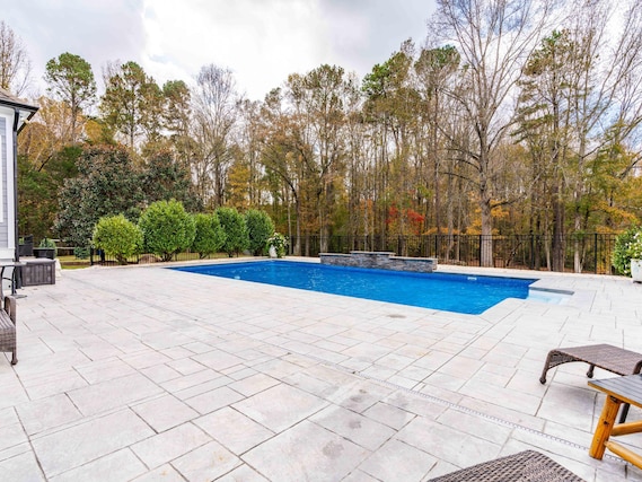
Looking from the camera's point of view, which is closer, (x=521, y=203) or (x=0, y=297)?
(x=0, y=297)

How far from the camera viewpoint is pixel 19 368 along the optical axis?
278 centimetres

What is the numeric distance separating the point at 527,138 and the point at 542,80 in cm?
210

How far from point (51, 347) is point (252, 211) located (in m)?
11.9

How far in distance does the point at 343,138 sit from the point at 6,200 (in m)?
13.2

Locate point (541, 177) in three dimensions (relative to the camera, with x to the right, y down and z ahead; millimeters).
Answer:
(8556, -2462, 12814)

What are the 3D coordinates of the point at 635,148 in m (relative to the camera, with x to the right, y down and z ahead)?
(11.27, -3.32, 11.84)

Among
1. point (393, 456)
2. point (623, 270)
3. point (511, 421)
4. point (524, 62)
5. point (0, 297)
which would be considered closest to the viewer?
point (393, 456)

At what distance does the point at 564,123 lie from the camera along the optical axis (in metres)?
12.2

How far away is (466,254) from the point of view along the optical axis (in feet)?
48.1

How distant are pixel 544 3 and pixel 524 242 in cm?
969

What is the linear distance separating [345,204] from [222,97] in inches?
362

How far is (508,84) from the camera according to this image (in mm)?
11168

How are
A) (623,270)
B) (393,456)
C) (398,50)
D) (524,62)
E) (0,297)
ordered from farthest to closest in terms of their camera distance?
(398,50) → (524,62) → (623,270) → (0,297) → (393,456)

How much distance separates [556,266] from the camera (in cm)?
1249

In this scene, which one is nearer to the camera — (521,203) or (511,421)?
(511,421)

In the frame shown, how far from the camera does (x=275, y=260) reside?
14.1 metres

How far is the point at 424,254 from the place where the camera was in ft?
51.8

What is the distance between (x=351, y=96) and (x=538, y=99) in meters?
7.75

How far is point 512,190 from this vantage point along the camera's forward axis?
14138 mm

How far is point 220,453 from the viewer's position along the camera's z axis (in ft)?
5.63

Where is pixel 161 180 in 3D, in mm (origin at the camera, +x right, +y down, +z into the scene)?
(-8165, -3124, 16614)
